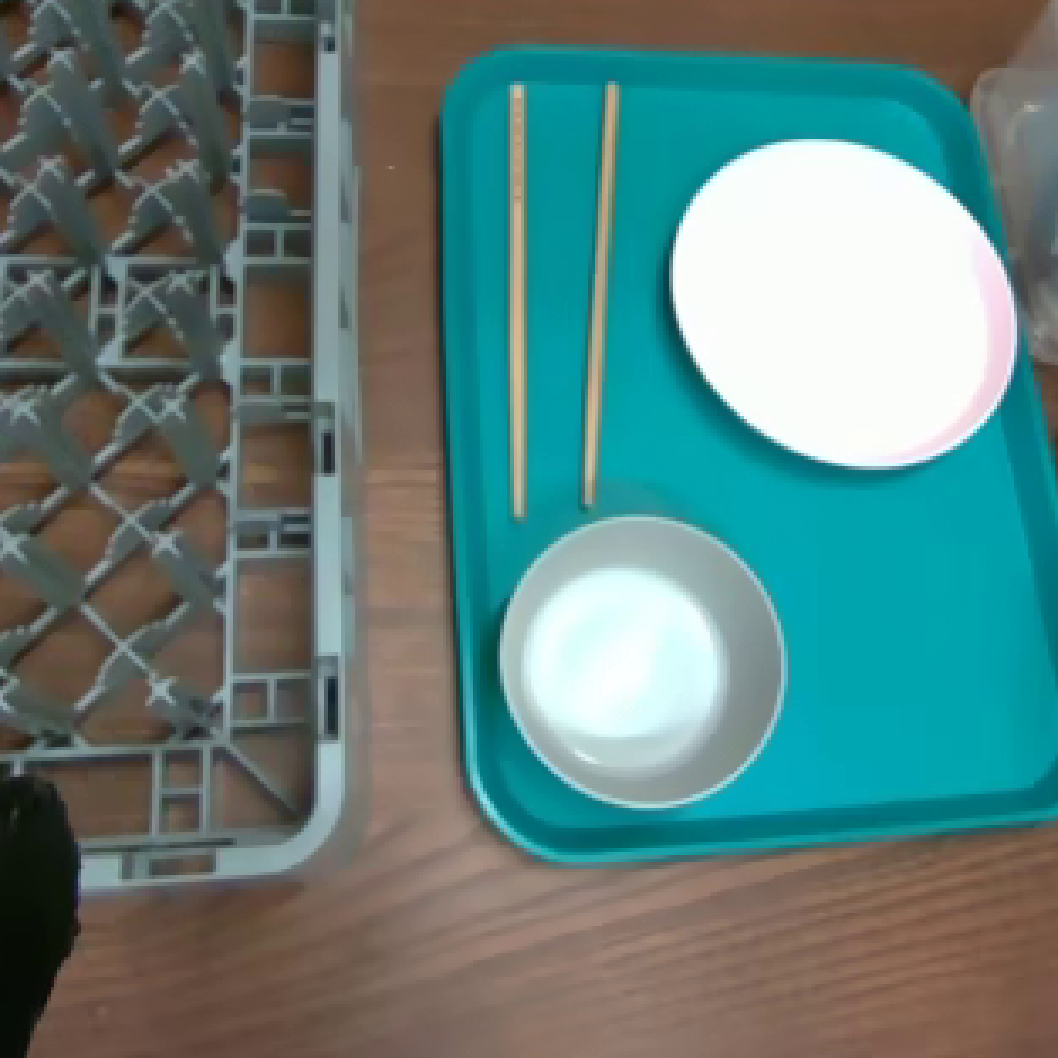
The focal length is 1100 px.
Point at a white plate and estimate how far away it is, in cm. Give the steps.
Location: (839, 282)
Endpoints: (685, 224), (1005, 384)
Apparent size = √((1005 - 685)² + (384 - 224)²) = 358 px
Actual size ≈ 18.4 cm
Distance = focal length × actual size / apparent size = 1100 × 18.4 / 358 = 56.5 cm
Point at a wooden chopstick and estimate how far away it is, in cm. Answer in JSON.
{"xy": [606, 201], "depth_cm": 57.4}
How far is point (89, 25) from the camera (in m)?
0.51
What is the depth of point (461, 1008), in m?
0.44
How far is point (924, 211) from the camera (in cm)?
59.7
